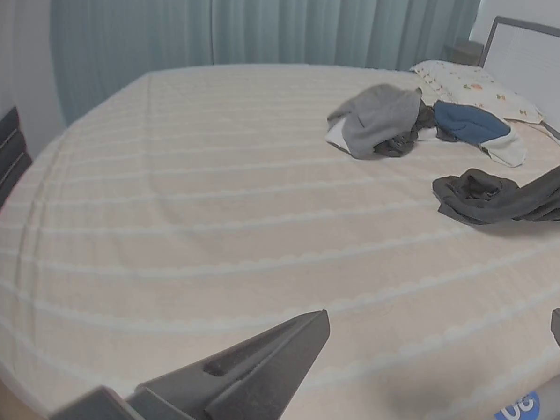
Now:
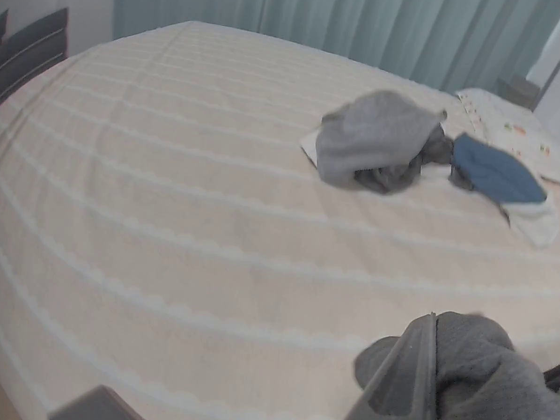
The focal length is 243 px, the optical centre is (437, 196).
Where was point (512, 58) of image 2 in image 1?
[452, 24]
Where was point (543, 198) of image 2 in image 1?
[508, 131]
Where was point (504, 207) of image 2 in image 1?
[482, 145]
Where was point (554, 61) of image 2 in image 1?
[490, 19]
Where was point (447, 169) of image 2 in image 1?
[434, 129]
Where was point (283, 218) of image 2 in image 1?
[345, 186]
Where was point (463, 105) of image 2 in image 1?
[422, 77]
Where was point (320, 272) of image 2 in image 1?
[386, 207]
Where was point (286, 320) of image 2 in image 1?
[381, 236]
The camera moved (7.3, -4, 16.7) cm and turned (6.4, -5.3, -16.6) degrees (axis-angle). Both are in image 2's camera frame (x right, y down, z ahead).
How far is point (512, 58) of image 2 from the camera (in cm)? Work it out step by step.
Same point in image 1: (452, 24)
Lens distortion: too large to triangulate
Depth by eye ≈ 145.4 cm
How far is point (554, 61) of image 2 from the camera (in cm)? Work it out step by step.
Same point in image 1: (490, 19)
Lens distortion: too large to triangulate
Depth by eye ≈ 124.0 cm
